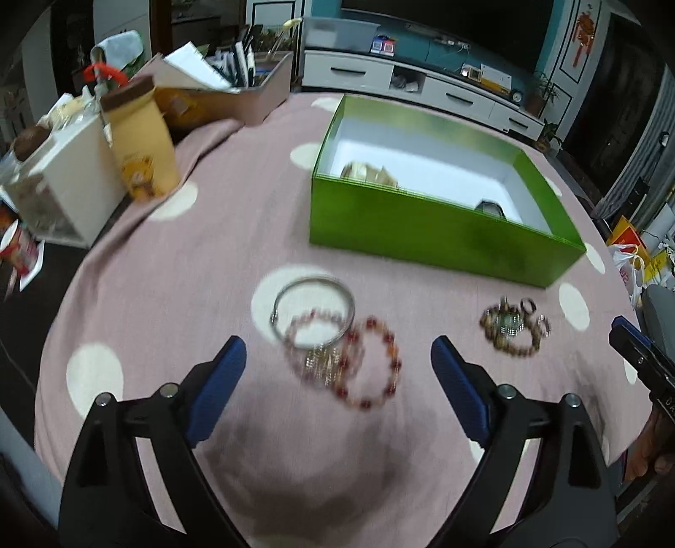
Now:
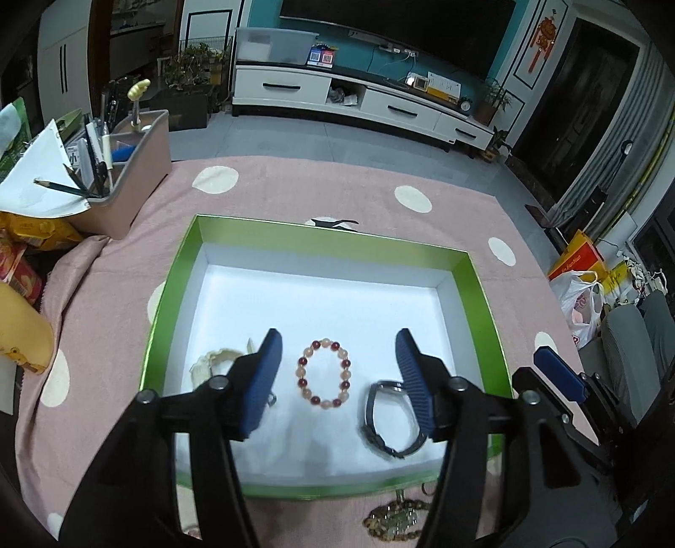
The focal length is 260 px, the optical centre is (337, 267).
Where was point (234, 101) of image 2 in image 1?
[304, 83]
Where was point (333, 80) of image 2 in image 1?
[396, 67]
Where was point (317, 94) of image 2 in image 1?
[381, 79]
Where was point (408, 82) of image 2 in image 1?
[463, 73]
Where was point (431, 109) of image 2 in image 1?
[486, 98]
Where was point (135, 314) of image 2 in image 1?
[277, 159]
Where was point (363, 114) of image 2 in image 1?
[423, 100]
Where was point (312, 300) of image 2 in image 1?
[419, 166]
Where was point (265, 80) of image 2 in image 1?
[333, 64]
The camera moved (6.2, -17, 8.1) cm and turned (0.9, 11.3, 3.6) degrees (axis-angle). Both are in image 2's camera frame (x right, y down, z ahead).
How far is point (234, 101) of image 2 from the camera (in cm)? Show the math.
Same point in image 1: (304, 83)
Lens distortion: too large to triangulate
Estimated depth ≈ 130.6 cm
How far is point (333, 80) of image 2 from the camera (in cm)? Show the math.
Same point in image 1: (396, 67)
Lens distortion: too large to triangulate
Estimated depth ≈ 139.7 cm
